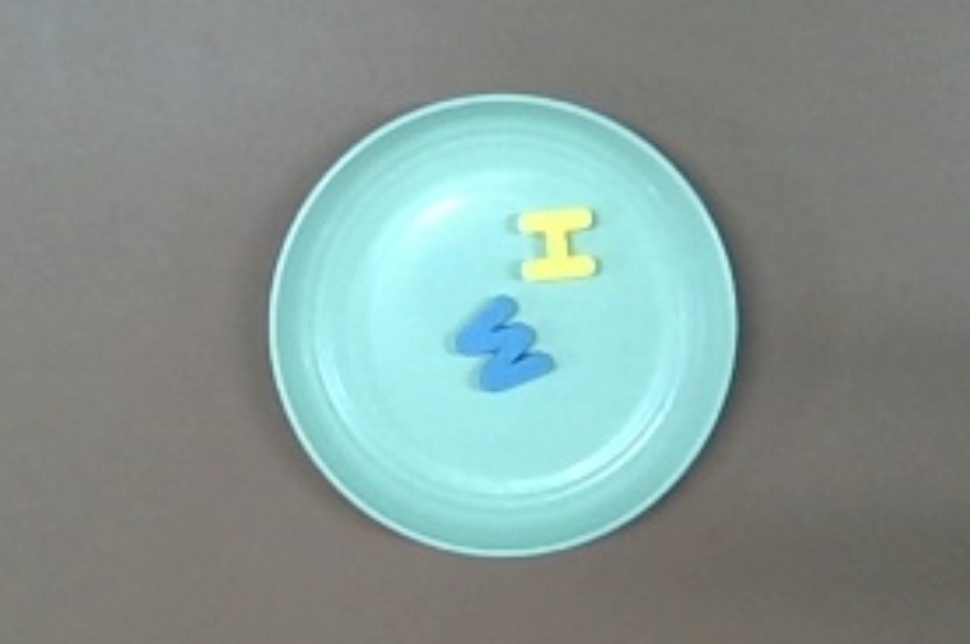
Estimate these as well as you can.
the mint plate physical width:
202 millimetres
